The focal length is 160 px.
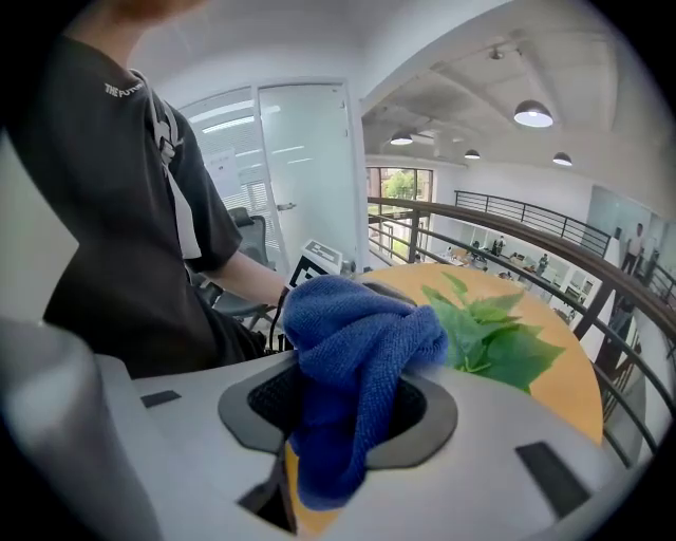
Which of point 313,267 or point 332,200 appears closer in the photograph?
point 313,267

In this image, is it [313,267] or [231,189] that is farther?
[231,189]

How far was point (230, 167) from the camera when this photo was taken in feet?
4.114

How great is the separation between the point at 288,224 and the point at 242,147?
3.191 ft

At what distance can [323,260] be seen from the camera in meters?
0.210

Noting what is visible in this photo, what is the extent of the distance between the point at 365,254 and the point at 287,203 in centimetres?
122.3

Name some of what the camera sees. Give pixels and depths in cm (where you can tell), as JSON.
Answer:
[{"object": "cloth", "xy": [355, 343], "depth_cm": 7.3}, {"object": "leaves", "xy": [498, 332]}]

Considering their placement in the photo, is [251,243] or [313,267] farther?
[251,243]

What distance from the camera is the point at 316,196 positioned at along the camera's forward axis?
67.20 inches

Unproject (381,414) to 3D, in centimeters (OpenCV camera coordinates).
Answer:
(2.3, 7.7, 6.7)

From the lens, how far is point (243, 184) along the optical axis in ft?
4.519

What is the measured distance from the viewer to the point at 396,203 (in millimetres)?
1478

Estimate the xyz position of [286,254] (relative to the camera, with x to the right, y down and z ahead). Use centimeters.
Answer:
(-65.4, -21.8, 192.5)

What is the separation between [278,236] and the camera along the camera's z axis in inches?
69.45

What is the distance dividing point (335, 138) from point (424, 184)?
223.59 inches

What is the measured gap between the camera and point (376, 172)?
5040 millimetres

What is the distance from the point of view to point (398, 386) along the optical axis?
0.227ft

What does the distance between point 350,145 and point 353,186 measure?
0.472 metres
